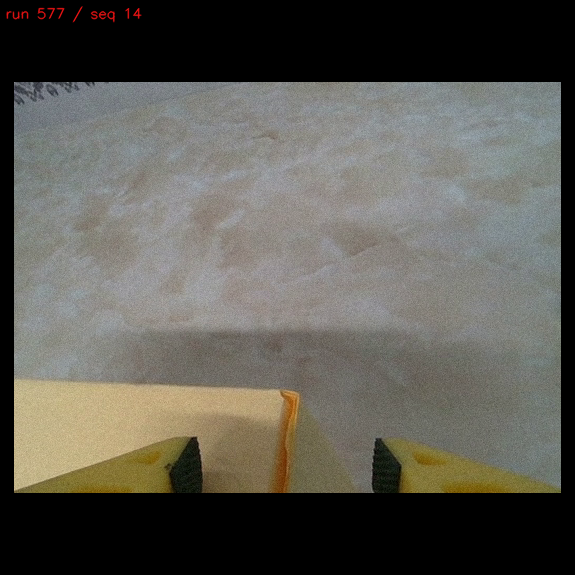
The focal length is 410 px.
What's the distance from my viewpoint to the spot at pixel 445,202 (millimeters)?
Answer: 260
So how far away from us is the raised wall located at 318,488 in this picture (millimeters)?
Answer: 117
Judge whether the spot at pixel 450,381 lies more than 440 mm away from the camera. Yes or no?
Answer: No
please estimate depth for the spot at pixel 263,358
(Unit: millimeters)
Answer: 229
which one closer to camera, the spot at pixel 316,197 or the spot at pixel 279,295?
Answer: spot at pixel 279,295
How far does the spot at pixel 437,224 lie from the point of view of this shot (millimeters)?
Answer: 250
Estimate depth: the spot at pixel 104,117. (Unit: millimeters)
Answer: 523
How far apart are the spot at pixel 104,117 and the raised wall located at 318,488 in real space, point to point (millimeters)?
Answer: 545
